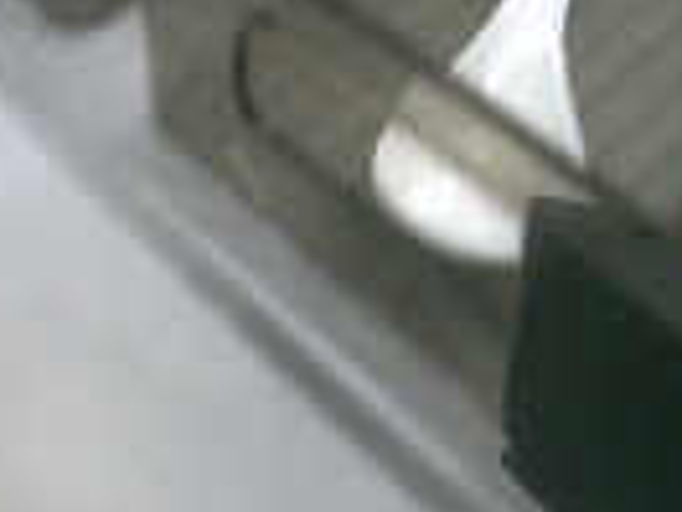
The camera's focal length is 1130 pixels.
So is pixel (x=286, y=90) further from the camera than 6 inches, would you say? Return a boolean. True
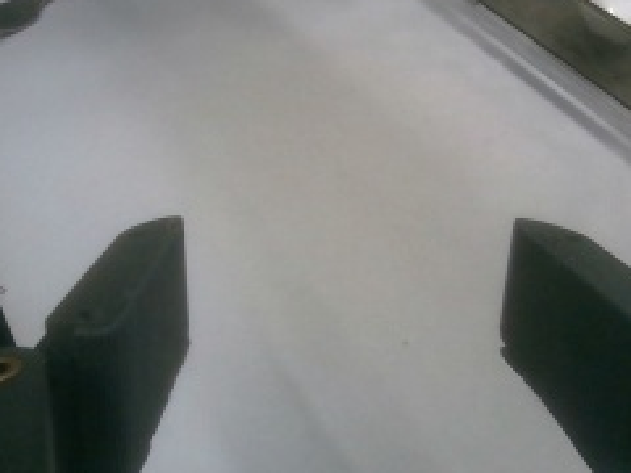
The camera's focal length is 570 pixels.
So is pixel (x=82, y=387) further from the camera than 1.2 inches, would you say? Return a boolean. True
